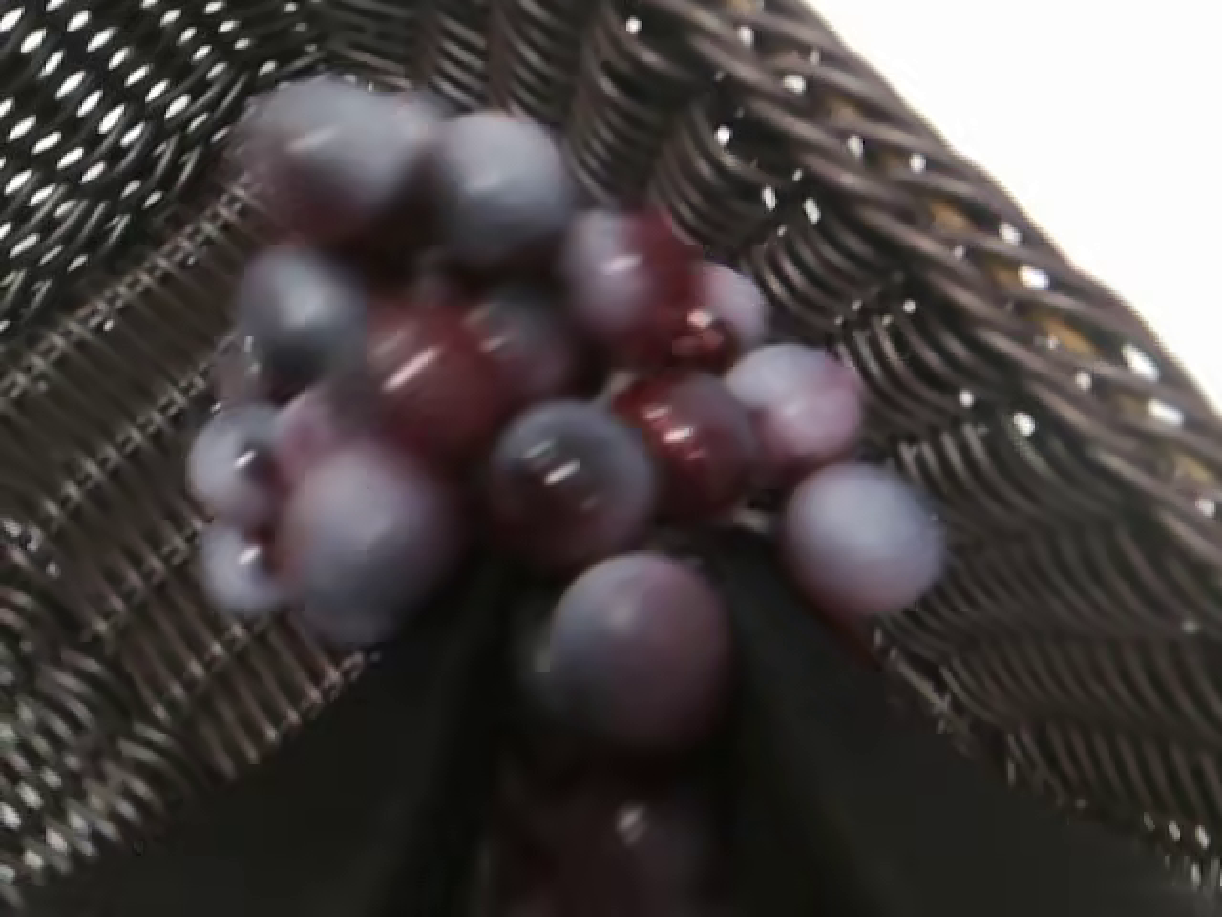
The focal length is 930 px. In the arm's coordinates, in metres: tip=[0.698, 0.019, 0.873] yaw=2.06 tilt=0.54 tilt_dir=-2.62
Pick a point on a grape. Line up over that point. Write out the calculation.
Grape: at (558, 516)
Spot straight below the gripper: (606, 620)
Error right in the image ≈ -0.005 m
Error up in the image ≈ 0.013 m
Image right, in the arm's axes = (cos(yaw), sin(yaw)) = (cos(2.06), sin(2.06)) = (-0.470, 0.883)
Image up, in the arm's axes = (-sin(yaw), cos(yaw)) = (-0.883, -0.470)
Move = error right * image right + error up * image up = -0.005 * (-0.470, 0.883) + 0.013 * (-0.883, -0.470) = (-0.009, -0.011) m
New position = tip + move = (0.698, 0.019) + (-0.009, -0.011) = (0.689, 0.008) m
Length of the move = sqrt((-0.009)^2 + (-0.011)^2) = 0.014 m
Lined up before moving (within 0.02 m)? 0.014 < 0.02, so yes
